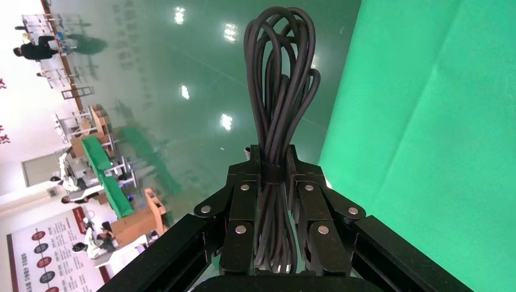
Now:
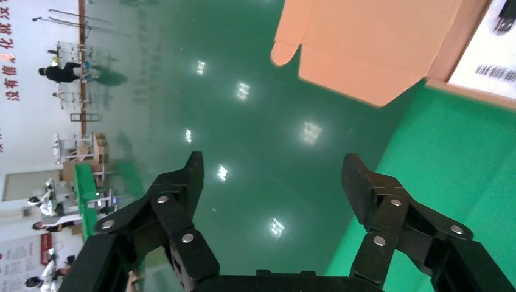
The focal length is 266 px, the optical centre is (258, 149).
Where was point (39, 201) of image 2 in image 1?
[60, 180]
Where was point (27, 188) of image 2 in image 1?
[46, 172]
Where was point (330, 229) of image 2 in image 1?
[322, 97]
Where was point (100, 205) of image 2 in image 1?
[117, 173]
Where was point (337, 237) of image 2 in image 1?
[330, 103]
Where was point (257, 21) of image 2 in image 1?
out of view
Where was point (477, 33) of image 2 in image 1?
out of view
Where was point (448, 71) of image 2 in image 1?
out of view
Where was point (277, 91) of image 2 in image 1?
out of view
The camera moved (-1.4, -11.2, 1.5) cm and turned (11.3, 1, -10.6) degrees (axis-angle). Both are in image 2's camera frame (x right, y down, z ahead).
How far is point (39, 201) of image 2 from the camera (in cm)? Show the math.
Same point in image 1: (60, 180)
Lens distortion: small
Corrected for the turn = (60, 180) rotated by (-11.3, -1, 10.6) degrees = (39, 196)
Parallax in y = 196 - 201 = -5 px, too small to triangulate
Depth ≈ 561.6 cm
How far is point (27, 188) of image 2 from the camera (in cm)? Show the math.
Same point in image 1: (46, 172)
Lens distortion: small
Corrected for the turn = (46, 172) rotated by (-11.3, -1, 10.6) degrees = (28, 185)
Parallax in y = 185 - 188 = -3 px, too small to triangulate
Depth ≈ 572.2 cm
